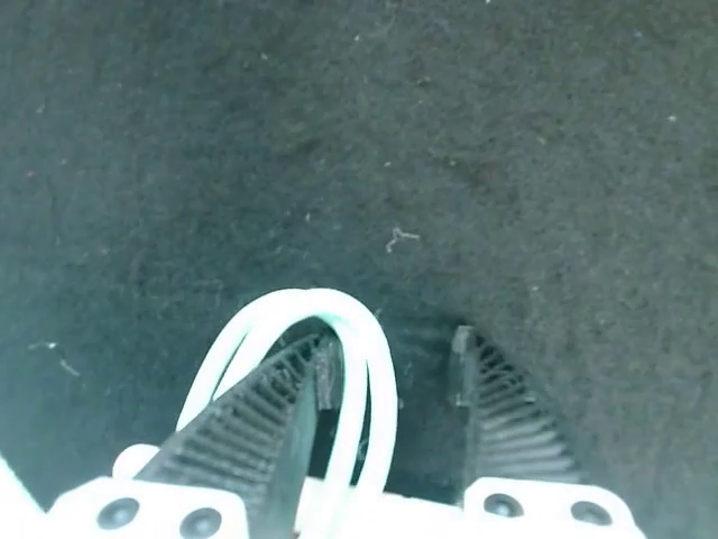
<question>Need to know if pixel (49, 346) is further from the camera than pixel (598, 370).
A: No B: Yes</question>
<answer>B: Yes</answer>
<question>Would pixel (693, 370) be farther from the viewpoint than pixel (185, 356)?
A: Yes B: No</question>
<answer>B: No</answer>
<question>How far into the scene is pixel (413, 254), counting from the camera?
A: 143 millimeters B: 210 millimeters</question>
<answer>A: 143 millimeters</answer>
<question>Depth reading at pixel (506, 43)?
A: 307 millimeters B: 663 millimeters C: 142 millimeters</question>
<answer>C: 142 millimeters</answer>
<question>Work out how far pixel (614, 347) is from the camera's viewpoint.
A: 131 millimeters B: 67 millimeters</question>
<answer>A: 131 millimeters</answer>
